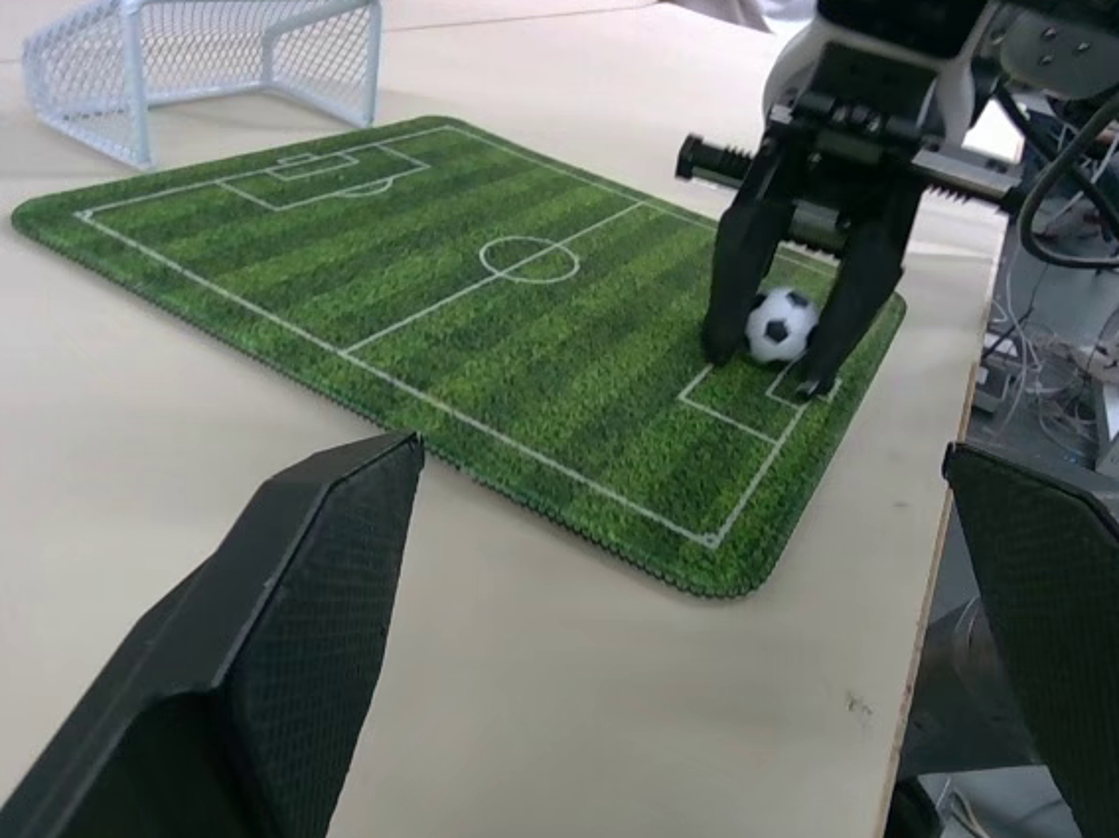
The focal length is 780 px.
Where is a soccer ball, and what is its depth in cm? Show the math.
Location: (784, 318)
Edges: (782, 288), (782, 361)
Size in pixels = 361 - 288 = 73 px
True size: about 2.3 cm
Depth = focal length * true size / size in pixels = 780 * 2.3 / 73 = 24.6 cm
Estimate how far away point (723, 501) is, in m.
0.19
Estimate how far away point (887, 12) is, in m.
0.20
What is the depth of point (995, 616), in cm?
9.1
